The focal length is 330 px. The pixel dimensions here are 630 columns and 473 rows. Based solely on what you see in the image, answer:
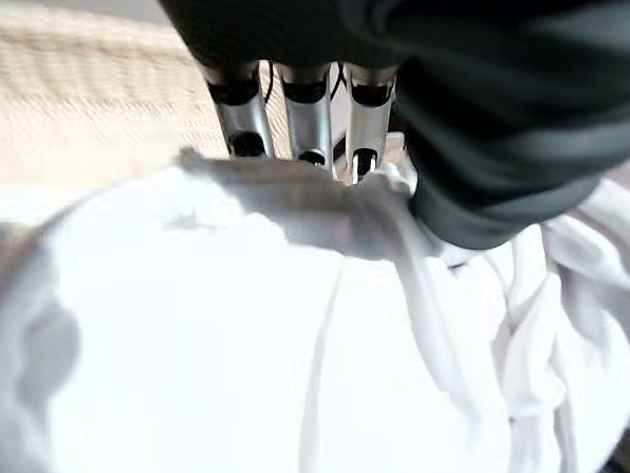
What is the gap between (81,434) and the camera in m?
0.068

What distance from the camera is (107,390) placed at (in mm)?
75

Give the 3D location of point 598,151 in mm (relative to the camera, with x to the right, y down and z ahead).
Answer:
(52, -15, 60)

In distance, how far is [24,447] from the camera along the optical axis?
63 millimetres

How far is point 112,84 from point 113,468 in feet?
0.993

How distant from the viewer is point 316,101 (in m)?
0.124

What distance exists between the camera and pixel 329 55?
0.235 ft

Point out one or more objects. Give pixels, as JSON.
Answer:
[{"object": "white cloth", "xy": [241, 335]}]

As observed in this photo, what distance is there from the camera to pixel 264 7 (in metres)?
0.064

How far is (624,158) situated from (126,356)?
11.7 centimetres

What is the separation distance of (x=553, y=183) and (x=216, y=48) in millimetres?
78

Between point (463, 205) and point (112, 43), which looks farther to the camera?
point (112, 43)

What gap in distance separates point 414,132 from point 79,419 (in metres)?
0.097

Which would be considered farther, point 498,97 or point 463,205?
point 463,205

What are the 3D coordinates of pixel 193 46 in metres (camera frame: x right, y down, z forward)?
(-0.027, -0.043, 0.079)

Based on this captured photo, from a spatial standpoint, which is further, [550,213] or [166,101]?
[166,101]

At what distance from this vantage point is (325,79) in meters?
0.120

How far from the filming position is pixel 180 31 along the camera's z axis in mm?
76
